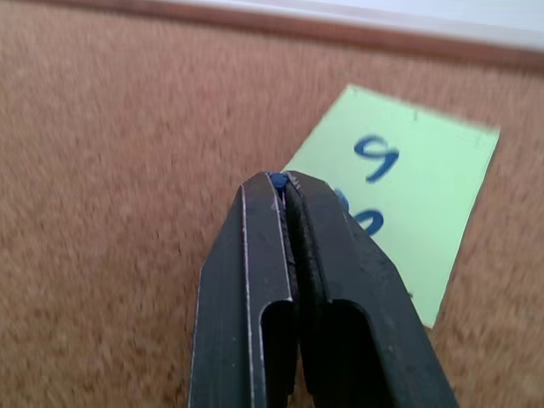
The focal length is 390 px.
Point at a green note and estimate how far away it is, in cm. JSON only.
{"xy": [407, 164], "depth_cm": 12.5}
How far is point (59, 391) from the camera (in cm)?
8.5
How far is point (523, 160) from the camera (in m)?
0.124
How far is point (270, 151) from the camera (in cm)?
13.3
